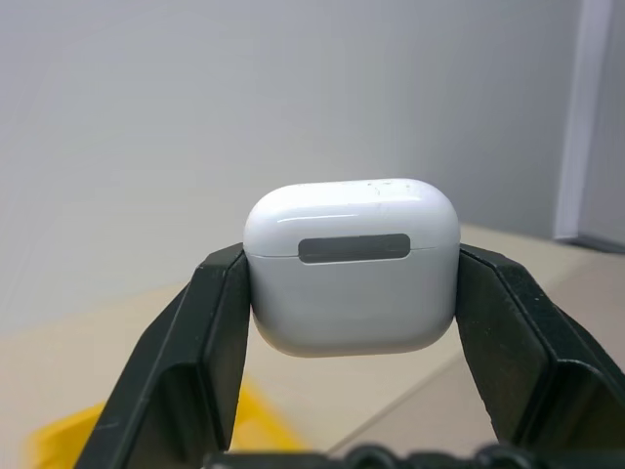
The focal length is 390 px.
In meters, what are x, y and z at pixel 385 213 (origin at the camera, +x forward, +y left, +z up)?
(0.083, -0.016, 0.005)

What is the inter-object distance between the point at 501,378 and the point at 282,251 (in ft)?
0.16

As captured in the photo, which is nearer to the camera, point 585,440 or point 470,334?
point 585,440

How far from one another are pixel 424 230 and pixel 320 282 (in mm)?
25

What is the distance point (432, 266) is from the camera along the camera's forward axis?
0.278ft

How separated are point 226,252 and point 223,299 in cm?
1.8

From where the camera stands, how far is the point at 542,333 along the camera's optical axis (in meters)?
0.06

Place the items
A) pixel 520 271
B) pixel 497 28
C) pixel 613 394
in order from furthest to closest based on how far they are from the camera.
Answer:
pixel 497 28 → pixel 520 271 → pixel 613 394

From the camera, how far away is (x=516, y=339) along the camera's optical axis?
6.6cm

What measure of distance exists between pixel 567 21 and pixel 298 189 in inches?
46.01

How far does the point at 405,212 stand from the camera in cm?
8.3

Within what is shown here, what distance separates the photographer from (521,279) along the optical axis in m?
0.07

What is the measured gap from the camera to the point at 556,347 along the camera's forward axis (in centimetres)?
6.0

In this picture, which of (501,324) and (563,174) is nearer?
(501,324)

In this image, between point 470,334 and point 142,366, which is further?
point 470,334

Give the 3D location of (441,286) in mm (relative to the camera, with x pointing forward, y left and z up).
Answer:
(86, -29, -11)

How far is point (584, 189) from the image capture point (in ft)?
3.32

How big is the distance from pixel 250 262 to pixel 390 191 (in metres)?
0.04

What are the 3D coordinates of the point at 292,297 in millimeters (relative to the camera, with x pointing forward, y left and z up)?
(88, 4, -14)

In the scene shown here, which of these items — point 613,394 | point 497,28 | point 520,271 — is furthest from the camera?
point 497,28

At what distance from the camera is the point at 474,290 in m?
0.09

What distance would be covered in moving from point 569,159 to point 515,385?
1166 mm

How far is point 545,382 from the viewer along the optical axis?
6.1 cm
